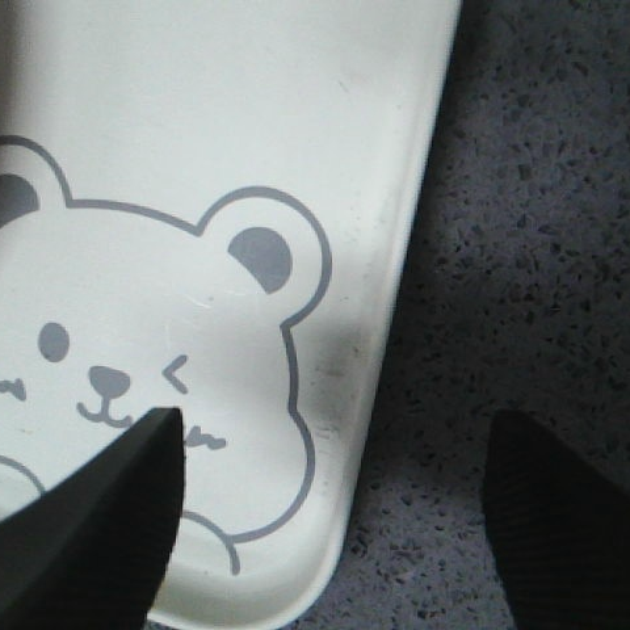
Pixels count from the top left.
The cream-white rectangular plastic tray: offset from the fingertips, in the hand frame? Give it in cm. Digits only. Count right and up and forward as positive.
-4.1, +3.2, +5.3
